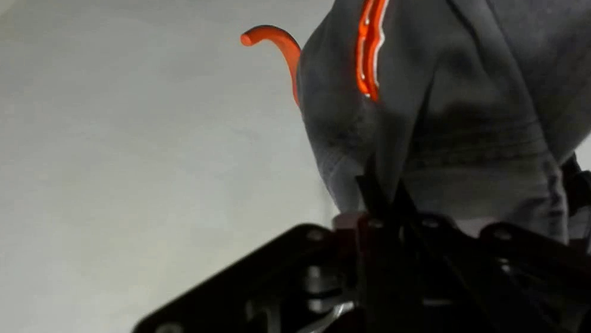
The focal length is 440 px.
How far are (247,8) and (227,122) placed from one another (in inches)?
12.25

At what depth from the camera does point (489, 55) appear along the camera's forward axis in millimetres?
152

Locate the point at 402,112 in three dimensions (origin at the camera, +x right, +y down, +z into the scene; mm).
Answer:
(39, -20, 158)

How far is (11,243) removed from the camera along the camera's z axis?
87.9 cm

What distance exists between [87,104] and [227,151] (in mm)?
374

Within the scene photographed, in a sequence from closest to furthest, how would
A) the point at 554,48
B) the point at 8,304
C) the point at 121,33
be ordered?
1. the point at 554,48
2. the point at 8,304
3. the point at 121,33

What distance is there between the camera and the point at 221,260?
79.3 centimetres

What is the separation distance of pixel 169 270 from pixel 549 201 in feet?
2.446

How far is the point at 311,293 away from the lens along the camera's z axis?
0.124m

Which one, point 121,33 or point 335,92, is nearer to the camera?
point 335,92

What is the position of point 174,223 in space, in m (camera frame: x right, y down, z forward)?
(-0.233, 0.110, 0.843)

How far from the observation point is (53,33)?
113.0cm

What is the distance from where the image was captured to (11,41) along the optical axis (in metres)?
1.143

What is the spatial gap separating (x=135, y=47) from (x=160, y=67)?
10.1 centimetres

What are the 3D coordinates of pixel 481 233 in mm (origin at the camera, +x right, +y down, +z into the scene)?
(53, 19, 123)

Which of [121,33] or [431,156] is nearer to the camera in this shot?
[431,156]

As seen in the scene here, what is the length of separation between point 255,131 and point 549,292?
80.9cm

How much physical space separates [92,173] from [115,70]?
0.266 m

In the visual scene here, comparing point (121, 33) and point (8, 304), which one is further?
point (121, 33)

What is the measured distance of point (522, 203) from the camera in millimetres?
152

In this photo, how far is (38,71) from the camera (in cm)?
108.2

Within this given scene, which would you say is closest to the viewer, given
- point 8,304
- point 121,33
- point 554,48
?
point 554,48

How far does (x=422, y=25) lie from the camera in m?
0.158
